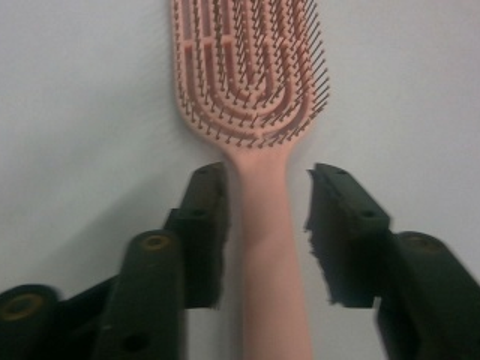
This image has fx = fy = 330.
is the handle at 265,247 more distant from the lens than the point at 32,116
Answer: No
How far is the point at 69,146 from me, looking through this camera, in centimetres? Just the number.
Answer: 15.5
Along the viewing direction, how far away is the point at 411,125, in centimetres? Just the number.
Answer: 18.0
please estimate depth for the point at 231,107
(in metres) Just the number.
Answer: 0.155
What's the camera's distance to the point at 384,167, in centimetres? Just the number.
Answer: 17.4
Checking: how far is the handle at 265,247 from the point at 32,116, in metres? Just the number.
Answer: 0.128
